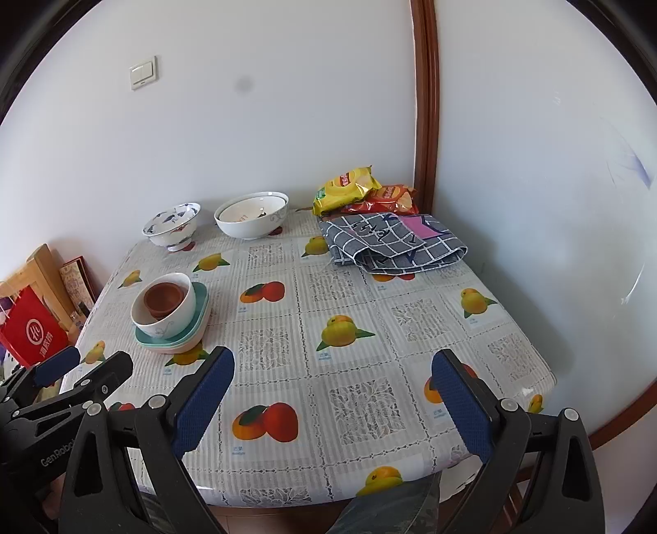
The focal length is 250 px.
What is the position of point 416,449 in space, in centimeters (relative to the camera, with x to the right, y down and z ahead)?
(9.6, 19.5, 23.4)

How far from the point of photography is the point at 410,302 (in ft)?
1.363

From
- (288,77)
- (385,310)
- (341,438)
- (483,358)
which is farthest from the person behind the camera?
(288,77)

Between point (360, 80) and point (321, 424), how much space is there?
804mm

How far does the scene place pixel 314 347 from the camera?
0.357 meters

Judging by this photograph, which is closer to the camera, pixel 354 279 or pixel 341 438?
pixel 341 438

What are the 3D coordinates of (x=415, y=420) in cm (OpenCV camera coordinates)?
(9.9, 17.1, 26.3)

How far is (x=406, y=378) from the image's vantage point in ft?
1.013

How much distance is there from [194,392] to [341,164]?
747 millimetres

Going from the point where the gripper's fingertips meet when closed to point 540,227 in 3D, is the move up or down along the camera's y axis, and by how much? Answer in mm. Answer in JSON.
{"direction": "up", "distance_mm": 145}

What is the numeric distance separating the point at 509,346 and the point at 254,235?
1.880 feet

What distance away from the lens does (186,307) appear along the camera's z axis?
0.336 metres

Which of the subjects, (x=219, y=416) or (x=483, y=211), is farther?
(x=483, y=211)

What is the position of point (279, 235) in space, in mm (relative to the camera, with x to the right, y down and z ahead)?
(-135, -111, 615)

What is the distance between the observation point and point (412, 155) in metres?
0.730

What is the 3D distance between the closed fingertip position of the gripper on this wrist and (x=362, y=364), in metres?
0.219

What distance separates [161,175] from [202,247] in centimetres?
28.8

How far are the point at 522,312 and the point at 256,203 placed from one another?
0.756 m

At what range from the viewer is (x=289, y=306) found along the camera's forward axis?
424 mm

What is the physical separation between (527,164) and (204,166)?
0.823 metres

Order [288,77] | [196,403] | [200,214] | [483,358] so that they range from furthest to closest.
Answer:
[200,214] → [288,77] → [483,358] → [196,403]

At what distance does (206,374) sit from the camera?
8.6 cm

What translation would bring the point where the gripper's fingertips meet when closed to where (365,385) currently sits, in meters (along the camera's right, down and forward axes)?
(0.040, 0.099, 0.177)

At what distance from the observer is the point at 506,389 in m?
0.269

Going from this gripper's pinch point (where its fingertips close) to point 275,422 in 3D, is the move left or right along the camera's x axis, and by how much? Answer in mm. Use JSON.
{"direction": "left", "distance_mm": 72}

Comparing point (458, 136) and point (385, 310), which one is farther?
point (458, 136)

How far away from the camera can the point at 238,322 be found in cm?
39.8
